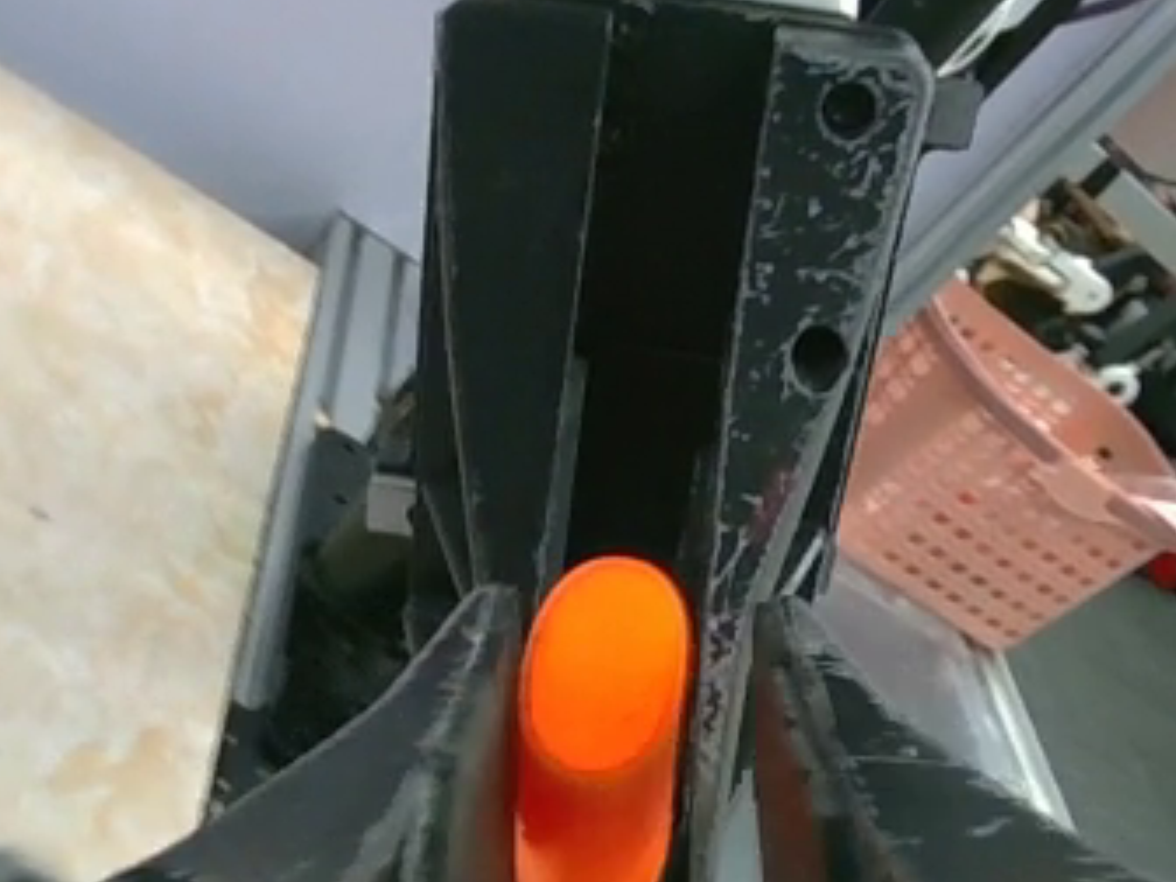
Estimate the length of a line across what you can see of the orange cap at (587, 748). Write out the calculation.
Physical size ~ 1.4 cm
Edge pixels: (524, 740), (673, 759)
Apparent size = sqrt((673 - 524)**2 + (759 - 740)**2) = 150 px
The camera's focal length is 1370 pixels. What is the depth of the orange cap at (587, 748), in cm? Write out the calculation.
Depth = focal length * physical size / apparent size = 1370 * 1.4 / 150 = 12.8 cm
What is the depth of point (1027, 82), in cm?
78.5
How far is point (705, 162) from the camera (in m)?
0.191
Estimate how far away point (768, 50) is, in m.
0.187
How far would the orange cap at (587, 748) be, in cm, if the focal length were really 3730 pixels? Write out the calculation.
Depth = focal length * physical size / apparent size = 3730 * 1.4 / 150 = 34.8 cm
